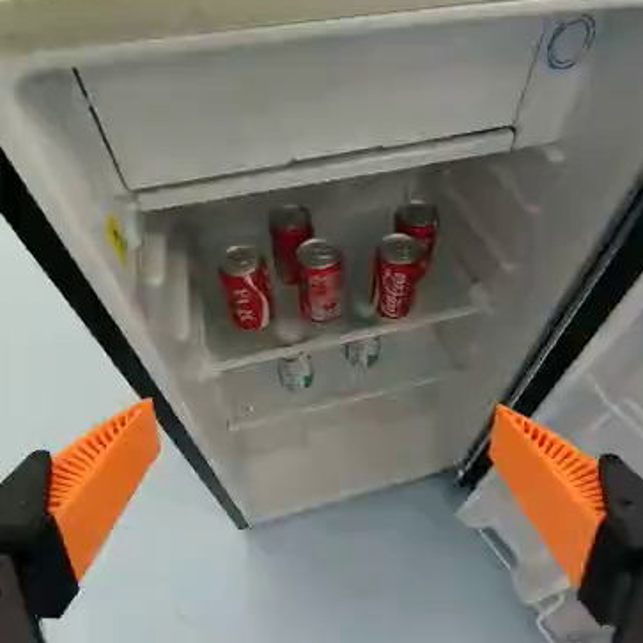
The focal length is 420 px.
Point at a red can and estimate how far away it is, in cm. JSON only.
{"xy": [243, 268], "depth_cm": 49.0}
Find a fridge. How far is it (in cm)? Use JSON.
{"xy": [627, 108], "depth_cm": 32.2}
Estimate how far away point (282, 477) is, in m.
0.784
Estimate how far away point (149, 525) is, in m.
0.765
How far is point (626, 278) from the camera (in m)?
0.378
